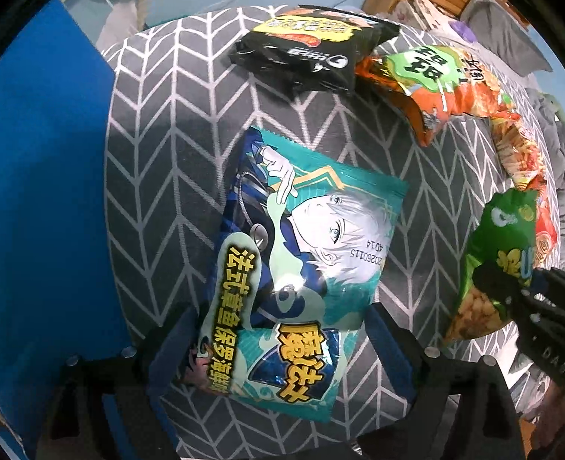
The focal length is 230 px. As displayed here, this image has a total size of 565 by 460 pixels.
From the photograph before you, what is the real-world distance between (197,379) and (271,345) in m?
0.050

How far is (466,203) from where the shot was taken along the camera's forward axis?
0.143 metres

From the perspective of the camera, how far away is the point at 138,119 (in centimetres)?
12.1

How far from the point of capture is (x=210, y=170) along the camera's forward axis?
125 millimetres

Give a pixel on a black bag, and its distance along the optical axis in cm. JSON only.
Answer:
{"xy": [310, 52], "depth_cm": 9.3}

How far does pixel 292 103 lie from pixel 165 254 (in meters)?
0.121

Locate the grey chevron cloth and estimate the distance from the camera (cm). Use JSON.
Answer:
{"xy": [168, 167], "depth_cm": 12.2}

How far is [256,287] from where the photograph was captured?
10.5 centimetres

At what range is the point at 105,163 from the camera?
11.7 centimetres

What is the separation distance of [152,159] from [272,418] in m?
0.191

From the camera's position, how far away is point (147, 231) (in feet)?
0.392

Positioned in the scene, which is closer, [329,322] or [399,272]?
[329,322]

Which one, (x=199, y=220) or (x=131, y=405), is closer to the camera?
(x=131, y=405)

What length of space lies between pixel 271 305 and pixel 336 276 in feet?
0.116

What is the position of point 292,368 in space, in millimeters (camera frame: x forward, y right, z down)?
(104, 5, 72)

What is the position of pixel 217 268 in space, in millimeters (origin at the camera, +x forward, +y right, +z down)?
(108, -32, 19)

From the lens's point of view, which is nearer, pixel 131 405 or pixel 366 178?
pixel 131 405

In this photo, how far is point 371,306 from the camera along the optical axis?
10.5 centimetres

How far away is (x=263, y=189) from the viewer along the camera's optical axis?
111mm
